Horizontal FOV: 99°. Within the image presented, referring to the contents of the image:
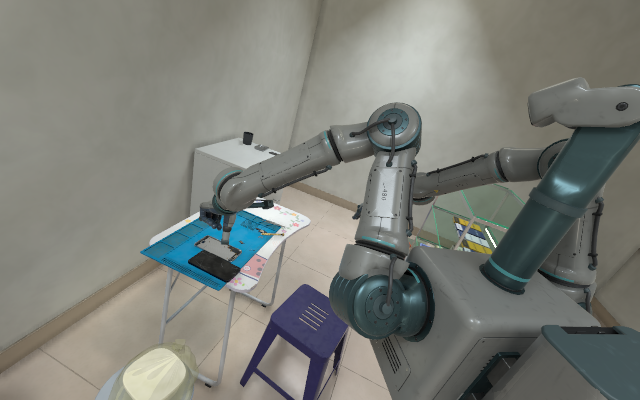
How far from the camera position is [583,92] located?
0.336 metres

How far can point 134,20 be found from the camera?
1.034 m

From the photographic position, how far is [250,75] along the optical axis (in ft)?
6.153

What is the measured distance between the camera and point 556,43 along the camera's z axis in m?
2.127

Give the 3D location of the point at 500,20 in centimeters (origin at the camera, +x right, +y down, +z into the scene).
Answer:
(142.5, -141.7, 217.9)

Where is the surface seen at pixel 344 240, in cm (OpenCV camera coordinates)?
(22.4, 37.1, 252.6)

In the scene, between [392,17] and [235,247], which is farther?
[392,17]

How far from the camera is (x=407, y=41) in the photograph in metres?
2.412

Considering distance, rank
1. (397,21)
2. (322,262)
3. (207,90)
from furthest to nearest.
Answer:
1. (397,21)
2. (322,262)
3. (207,90)

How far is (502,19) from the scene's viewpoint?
2173 millimetres

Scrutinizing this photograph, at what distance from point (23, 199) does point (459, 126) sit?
9.335 ft

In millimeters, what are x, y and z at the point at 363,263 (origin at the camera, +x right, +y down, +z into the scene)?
(64, 93, 404)

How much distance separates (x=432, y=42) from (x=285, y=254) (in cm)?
216.4

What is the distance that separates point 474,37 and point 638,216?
81.22 inches

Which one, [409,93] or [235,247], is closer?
[235,247]

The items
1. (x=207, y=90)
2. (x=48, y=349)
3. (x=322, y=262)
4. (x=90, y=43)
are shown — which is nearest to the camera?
(x=90, y=43)

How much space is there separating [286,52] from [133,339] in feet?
7.066

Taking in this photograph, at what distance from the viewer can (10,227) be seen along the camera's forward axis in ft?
2.979

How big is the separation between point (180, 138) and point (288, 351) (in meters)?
1.260

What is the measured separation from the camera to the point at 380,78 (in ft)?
8.449

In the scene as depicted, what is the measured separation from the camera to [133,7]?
1014 millimetres

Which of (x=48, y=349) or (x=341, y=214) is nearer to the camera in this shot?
(x=48, y=349)

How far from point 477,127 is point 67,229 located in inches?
113.56
